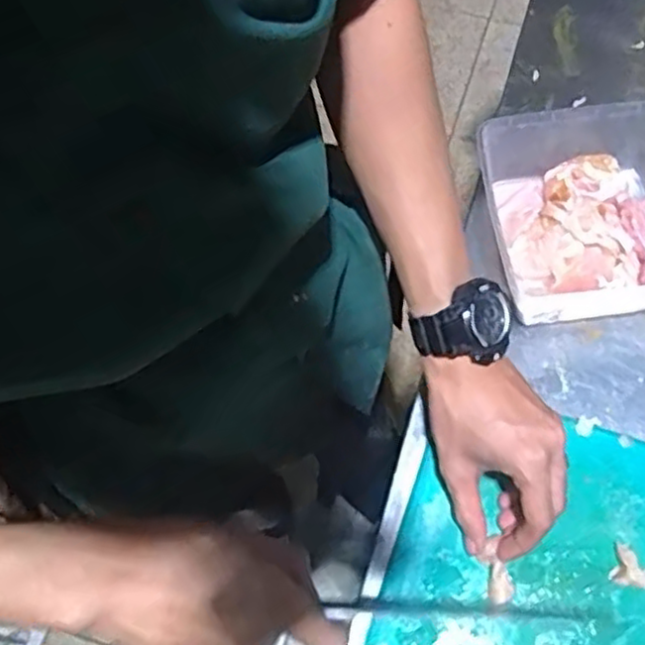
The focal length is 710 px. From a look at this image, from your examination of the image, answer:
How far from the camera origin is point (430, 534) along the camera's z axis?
495 mm

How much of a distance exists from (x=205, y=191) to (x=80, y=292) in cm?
6.5

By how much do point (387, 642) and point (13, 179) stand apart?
36.9cm

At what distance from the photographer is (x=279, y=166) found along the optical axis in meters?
0.346

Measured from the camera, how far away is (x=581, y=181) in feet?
1.894

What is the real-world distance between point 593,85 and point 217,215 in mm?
472

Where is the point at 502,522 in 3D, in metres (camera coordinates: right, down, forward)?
(0.127, 0.138, 0.489)

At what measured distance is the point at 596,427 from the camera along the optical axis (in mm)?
507

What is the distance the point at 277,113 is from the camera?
0.334 metres

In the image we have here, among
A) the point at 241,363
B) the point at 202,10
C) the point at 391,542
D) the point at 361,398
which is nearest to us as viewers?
the point at 202,10

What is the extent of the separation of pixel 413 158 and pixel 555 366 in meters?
0.225

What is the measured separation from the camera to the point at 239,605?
0.391m

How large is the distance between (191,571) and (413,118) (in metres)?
0.276

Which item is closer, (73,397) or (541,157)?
(73,397)

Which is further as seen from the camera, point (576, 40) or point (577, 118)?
point (576, 40)

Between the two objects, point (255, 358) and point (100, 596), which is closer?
point (100, 596)

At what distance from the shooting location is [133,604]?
1.238 ft

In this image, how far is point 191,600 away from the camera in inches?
15.21

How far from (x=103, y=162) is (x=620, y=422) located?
0.413 m

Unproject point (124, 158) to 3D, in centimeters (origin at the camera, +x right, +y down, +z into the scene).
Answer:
(-7.2, -6.1, 27.2)

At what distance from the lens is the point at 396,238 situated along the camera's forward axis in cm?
43.7

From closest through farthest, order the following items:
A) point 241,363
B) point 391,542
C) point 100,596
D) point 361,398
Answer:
1. point 100,596
2. point 241,363
3. point 391,542
4. point 361,398

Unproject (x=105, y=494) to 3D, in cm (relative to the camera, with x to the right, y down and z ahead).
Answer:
(-12.4, 10.0, 44.6)
